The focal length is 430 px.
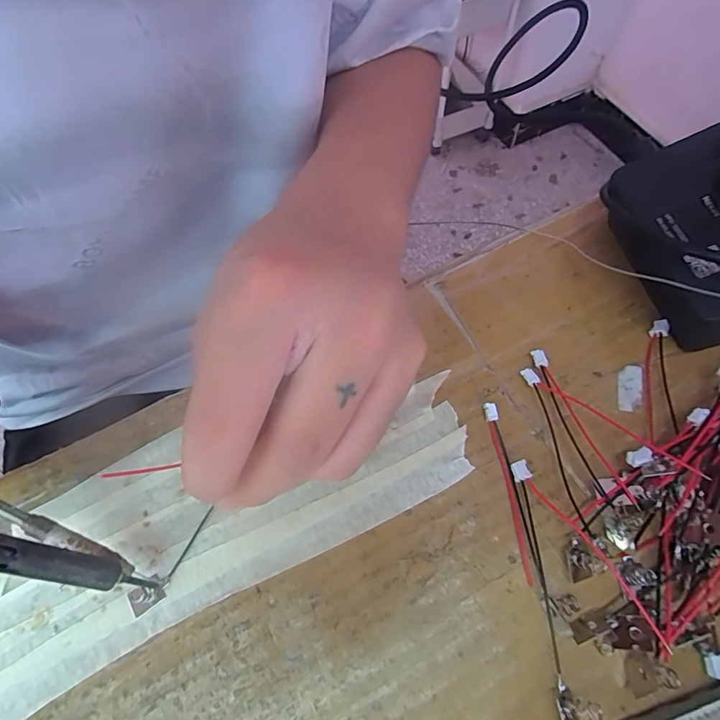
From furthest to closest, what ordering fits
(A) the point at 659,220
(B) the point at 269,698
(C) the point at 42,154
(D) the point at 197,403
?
(C) the point at 42,154 → (A) the point at 659,220 → (B) the point at 269,698 → (D) the point at 197,403

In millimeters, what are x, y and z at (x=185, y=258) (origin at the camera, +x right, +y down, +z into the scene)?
(-118, -69, 289)

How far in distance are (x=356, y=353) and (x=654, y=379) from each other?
13.3 centimetres

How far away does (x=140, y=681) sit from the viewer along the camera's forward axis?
13.8 centimetres

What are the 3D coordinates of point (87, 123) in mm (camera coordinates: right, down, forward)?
(-120, -104, 188)

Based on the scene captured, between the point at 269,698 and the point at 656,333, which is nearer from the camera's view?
the point at 269,698

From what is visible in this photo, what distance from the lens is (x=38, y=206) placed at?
0.676 feet

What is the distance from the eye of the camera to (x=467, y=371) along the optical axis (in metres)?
0.179

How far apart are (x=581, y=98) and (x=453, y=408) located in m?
1.512

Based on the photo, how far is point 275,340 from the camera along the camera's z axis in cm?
11.3

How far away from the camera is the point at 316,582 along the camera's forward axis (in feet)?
0.488

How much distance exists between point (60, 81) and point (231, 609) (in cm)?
21.3

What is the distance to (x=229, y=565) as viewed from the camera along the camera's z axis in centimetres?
15.2

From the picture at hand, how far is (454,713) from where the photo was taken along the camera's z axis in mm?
131

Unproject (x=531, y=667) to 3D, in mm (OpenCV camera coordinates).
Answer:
(55, 98, 136)

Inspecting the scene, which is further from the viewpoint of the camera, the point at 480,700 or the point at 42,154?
the point at 42,154

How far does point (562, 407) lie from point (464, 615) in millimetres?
83

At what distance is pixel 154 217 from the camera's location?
24.8 cm

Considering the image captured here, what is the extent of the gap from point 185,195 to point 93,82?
74 mm

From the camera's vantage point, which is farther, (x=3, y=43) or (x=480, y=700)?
(x=3, y=43)

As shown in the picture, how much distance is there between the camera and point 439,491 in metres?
0.159

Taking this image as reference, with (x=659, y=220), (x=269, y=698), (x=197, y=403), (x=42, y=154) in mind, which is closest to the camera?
(x=197, y=403)
